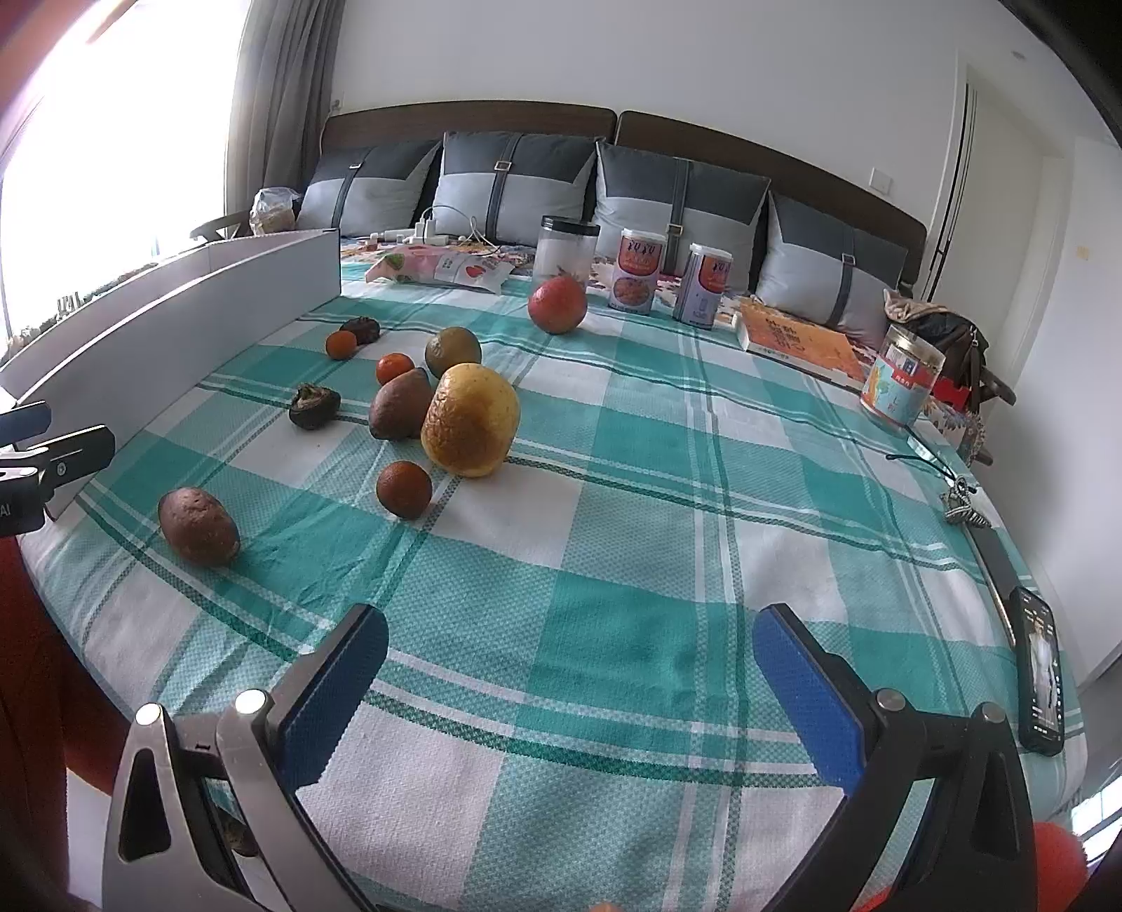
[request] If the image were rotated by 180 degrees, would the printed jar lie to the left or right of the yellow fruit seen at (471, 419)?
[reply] Left.
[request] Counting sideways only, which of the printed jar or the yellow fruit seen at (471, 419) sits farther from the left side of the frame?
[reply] The printed jar.
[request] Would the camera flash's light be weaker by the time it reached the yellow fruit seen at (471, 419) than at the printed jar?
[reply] No.
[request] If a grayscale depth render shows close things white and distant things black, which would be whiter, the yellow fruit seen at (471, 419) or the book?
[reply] The yellow fruit.
